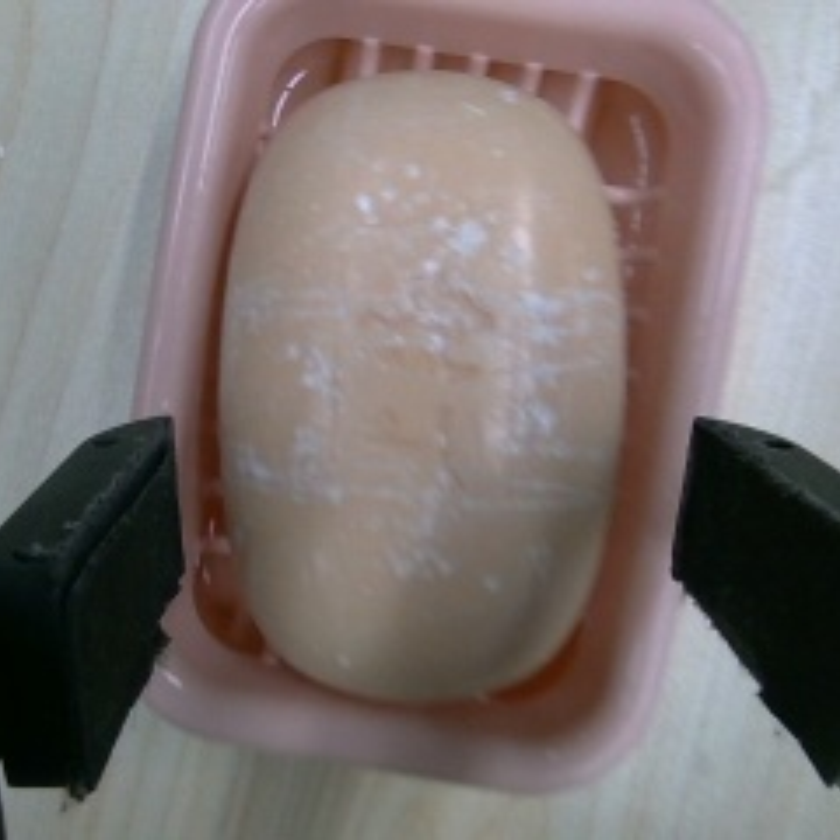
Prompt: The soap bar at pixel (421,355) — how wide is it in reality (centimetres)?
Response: ~5.5 cm.

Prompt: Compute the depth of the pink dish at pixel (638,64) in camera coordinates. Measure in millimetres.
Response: ~122 mm.

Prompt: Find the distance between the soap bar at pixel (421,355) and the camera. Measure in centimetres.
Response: ~9.8 cm.

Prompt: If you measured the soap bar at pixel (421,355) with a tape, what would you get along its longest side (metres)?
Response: ~0.089 m.

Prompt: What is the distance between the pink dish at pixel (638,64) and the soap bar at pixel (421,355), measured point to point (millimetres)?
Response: ~66 mm.

